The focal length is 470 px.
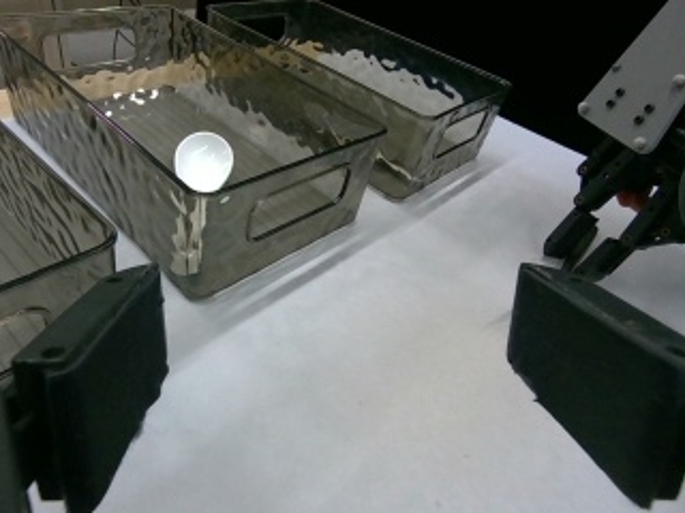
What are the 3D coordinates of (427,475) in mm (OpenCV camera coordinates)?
(39, 102, 218)

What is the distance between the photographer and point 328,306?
284 mm

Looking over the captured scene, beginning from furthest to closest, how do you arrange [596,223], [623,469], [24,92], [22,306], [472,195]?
[472,195] > [596,223] > [24,92] > [22,306] > [623,469]

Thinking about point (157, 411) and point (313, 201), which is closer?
point (157, 411)

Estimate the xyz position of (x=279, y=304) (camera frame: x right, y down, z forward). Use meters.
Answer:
(-0.038, 0.029, 0.275)

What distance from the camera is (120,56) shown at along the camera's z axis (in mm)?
401

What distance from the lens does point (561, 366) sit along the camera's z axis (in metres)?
0.086

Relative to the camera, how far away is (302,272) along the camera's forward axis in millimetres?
301

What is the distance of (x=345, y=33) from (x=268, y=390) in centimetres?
43.7

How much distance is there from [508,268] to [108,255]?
11.04 inches

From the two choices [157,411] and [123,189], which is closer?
[157,411]

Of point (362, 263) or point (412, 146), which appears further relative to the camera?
point (412, 146)

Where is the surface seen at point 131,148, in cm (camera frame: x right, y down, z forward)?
(-11.0, -5.7, 23.3)

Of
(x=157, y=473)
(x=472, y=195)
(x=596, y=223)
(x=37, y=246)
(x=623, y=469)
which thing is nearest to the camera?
(x=623, y=469)

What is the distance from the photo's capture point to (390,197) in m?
0.389

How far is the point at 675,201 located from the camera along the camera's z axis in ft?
0.994

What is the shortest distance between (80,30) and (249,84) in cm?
14.5

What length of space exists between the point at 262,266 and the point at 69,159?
156mm

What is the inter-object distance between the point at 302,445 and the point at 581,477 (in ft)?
0.456

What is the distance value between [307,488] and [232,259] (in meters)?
0.124

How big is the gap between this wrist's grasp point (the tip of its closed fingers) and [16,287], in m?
0.117

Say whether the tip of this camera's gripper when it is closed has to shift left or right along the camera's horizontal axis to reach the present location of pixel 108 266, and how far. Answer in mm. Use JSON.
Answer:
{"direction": "left", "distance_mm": 93}

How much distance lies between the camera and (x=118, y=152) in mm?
247

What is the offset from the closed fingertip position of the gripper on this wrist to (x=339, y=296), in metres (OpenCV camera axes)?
(-0.002, 0.017, 0.178)

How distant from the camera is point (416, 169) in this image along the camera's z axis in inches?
14.65

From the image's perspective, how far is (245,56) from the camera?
369mm

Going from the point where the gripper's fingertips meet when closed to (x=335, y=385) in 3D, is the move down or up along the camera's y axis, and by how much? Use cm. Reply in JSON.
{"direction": "down", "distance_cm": 6.0}
